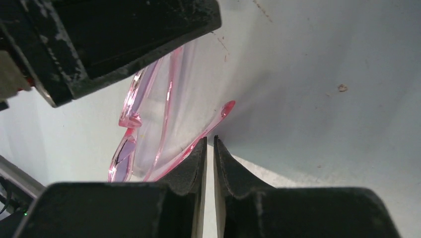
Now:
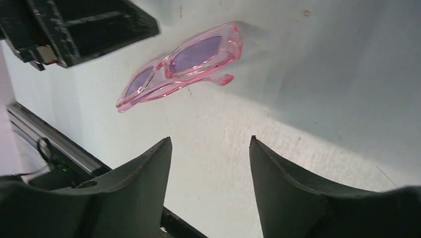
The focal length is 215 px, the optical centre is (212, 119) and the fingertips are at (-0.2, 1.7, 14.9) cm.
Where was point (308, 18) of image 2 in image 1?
[341, 93]
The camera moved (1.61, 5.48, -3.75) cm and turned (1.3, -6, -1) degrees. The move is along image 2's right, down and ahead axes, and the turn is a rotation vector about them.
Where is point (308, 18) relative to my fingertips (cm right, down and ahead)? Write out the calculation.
In image 1: (341, 93)
Lens distortion: small
Corrected for the turn = (341, 93) rotated by (-1.3, 6, 1) degrees = (374, 99)
Shift in y = 99 − 18 = 81 px
Pixels from centre = 99 − 119 = -20 px
Depth = (focal length × move down − pixels from centre × move ahead) / shift = (215 × 5.48 − (-20) × (-3.75)) / 81 = (1178.2 − 75) / 81 = 1103.2 / 81 = 13.6 cm
Right of the camera = (x − centre x) × depth / focal length = (308 − 212) × 13.6 / 215 = 6.1 cm
Down from the camera = (y − centre y) × depth / focal length = (18 − 119) × 13.6 / 215 = -6.4 cm
Offset = (right, down, depth) − fingertips = (6.1, -6.4, 13.6) − (-0.2, 1.7, 14.9) = (6.3, -8.1, -1.3) cm
Between the fingers? no
